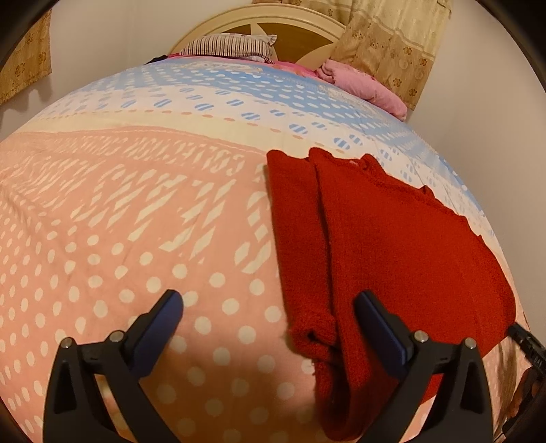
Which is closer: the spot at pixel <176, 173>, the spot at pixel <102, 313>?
The spot at pixel <102, 313>
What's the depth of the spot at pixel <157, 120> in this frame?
About 222 mm
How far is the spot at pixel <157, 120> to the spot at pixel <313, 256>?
About 257 mm
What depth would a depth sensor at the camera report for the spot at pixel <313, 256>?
About 127 mm
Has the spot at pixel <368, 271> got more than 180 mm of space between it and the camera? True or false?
False
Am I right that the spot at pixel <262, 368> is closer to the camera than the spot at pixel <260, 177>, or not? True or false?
True
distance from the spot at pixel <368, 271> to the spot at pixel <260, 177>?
About 124 mm
